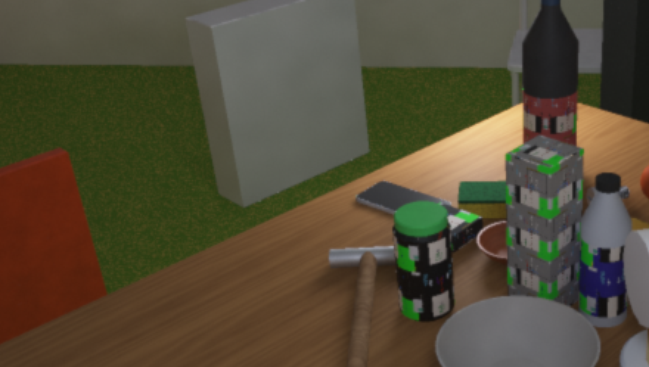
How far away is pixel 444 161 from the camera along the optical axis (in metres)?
1.557

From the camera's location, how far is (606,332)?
1078 mm

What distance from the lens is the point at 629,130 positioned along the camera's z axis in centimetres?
158.7

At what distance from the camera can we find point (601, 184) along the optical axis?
1.019 metres

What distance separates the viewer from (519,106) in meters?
1.736

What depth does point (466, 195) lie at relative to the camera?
1.369 meters
